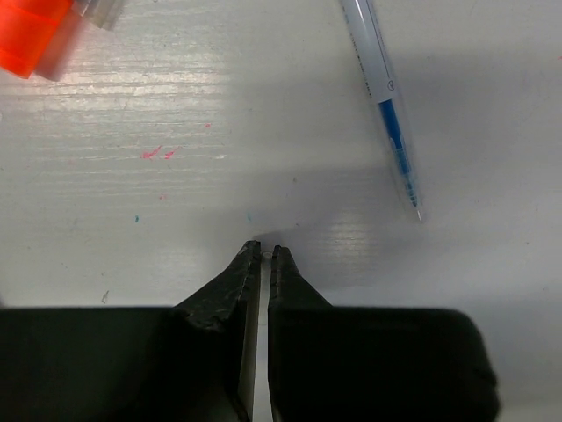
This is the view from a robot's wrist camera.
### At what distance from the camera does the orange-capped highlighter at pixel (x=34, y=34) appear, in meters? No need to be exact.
Looks like 0.11 meters.

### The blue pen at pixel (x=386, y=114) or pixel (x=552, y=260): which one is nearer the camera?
The blue pen at pixel (x=386, y=114), it seems.

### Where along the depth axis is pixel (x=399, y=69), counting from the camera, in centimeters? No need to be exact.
That's 13 centimeters.

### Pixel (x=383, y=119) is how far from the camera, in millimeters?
I'd estimate 135 millimeters.

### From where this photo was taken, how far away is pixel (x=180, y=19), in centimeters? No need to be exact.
It's roughly 12 centimeters from the lens.

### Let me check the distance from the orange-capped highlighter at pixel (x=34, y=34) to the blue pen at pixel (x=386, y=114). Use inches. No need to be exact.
Looks like 5 inches.

